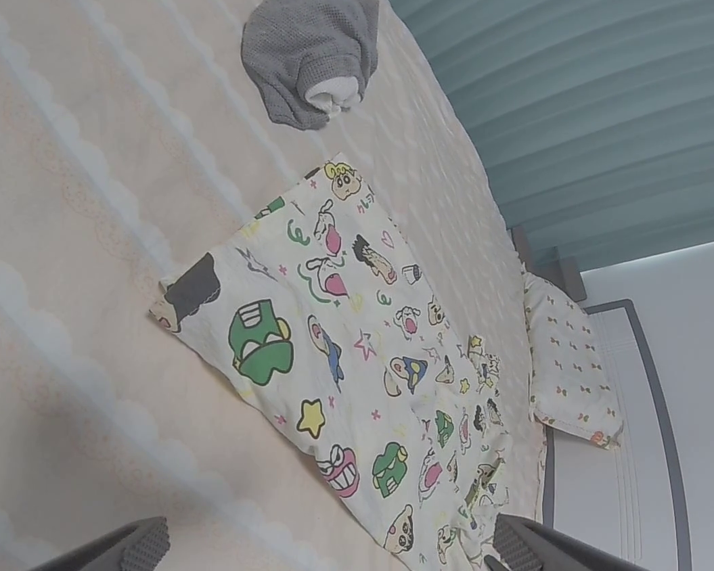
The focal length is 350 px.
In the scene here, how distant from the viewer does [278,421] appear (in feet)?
0.642

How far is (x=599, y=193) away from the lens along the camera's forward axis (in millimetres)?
1518

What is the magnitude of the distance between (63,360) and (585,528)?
4.210ft

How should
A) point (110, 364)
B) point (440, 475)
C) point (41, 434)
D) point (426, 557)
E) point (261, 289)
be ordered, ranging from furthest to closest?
point (440, 475) → point (426, 557) → point (261, 289) → point (110, 364) → point (41, 434)

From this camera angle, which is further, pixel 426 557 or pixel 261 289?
pixel 426 557

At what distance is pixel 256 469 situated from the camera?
18.5 centimetres

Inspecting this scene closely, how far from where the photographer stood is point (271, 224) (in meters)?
0.237

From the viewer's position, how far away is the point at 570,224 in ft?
5.508

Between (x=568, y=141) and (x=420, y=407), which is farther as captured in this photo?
(x=568, y=141)

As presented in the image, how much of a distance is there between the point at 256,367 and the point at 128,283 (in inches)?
3.22

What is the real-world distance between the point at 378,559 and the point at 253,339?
226 millimetres

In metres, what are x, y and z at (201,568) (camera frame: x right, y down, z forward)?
(-0.081, 0.146, 0.136)

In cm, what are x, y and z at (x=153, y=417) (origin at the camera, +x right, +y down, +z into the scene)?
(-10.0, 6.2, 14.7)

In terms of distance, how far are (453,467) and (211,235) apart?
39.4 cm

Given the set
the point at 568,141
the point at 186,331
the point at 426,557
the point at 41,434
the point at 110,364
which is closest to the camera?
the point at 41,434

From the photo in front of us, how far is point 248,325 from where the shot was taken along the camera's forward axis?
0.180 metres

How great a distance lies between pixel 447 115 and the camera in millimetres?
1065

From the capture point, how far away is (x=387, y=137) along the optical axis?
0.536 m

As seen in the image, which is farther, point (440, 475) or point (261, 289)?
point (440, 475)

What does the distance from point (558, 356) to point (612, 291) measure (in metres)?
0.772

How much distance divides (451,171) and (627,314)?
46.90 inches

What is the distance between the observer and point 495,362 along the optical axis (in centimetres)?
63.3

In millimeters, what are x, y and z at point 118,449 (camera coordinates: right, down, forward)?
(-110, 72, 128)
